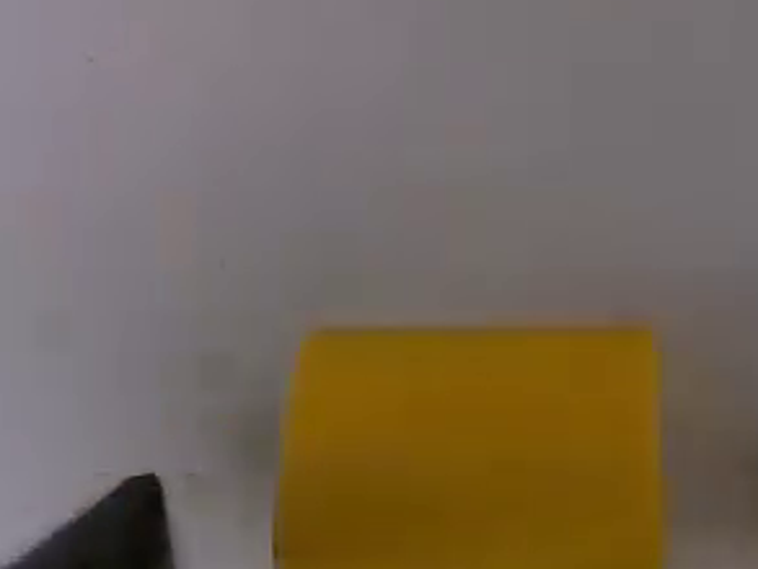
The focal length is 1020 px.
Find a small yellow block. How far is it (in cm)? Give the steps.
Position in the image: (466, 484)
Edges: (272, 545), (660, 545)
Size in pixels = 660 - 272 = 388 px
Physical size: about 3.0 cm
Distance = focal length * physical size / size in pixels = 1020 * 3.0 / 388 = 7.9 cm
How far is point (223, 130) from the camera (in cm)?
8.4
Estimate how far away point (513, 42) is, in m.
0.078
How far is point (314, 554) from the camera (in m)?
0.078
